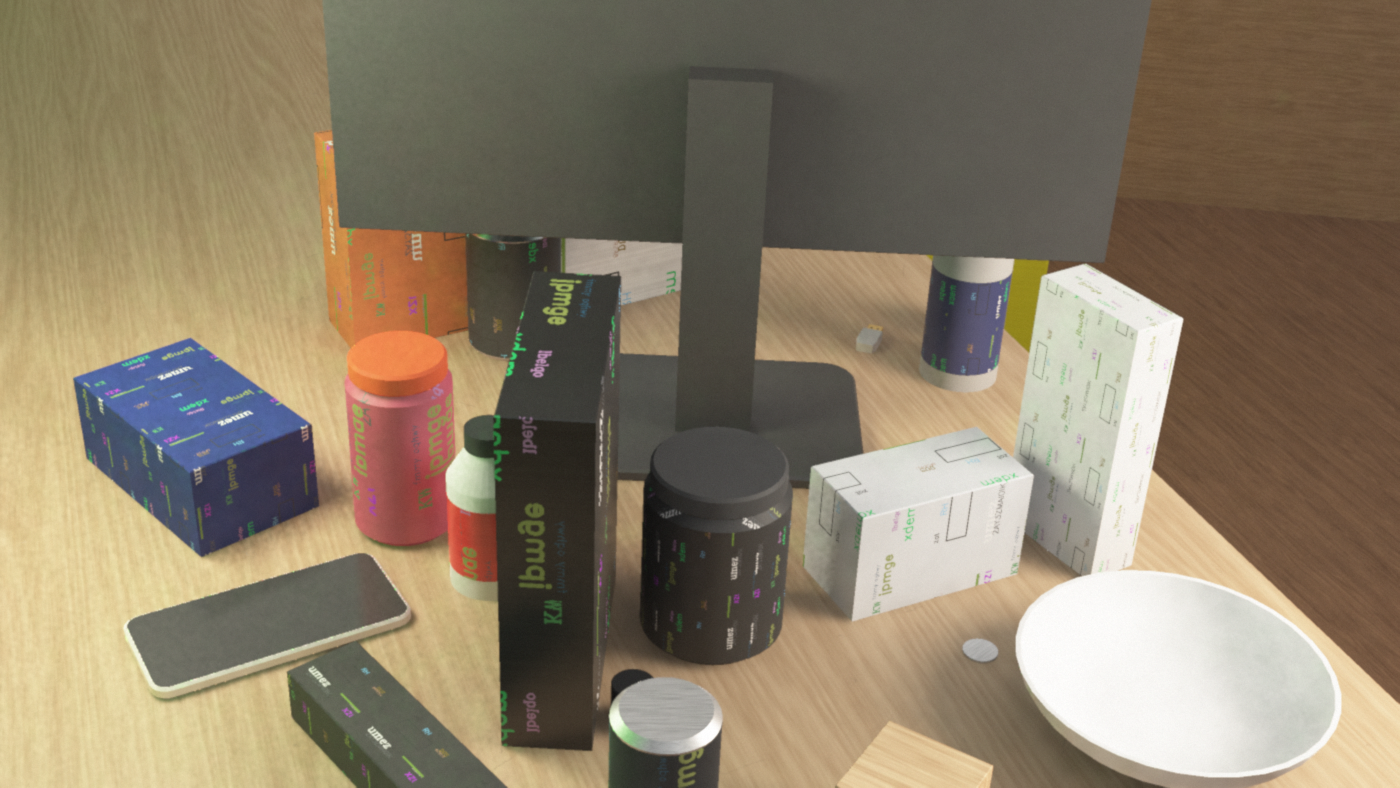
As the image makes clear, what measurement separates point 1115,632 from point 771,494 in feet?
0.801

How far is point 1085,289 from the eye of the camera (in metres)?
1.069

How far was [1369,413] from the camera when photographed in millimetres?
2895

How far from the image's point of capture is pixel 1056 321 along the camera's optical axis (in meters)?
1.083

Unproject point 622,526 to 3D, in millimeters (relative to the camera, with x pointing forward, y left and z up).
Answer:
(1152, 53, -90)

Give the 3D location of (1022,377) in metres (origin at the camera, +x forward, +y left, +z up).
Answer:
(1.351, -0.257, 0.013)

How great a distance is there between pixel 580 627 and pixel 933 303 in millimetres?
503

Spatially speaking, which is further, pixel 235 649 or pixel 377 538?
pixel 377 538

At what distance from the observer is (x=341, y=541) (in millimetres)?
1124

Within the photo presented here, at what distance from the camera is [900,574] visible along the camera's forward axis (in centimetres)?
107.0

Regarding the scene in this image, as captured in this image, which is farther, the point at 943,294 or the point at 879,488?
the point at 943,294

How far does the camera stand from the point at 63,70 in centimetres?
185.2

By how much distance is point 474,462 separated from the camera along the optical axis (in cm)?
103.7

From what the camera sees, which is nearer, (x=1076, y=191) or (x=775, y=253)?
(x=1076, y=191)

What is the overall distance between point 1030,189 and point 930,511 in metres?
0.255

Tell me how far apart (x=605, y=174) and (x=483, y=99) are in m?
0.097

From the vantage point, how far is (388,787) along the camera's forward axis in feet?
2.922
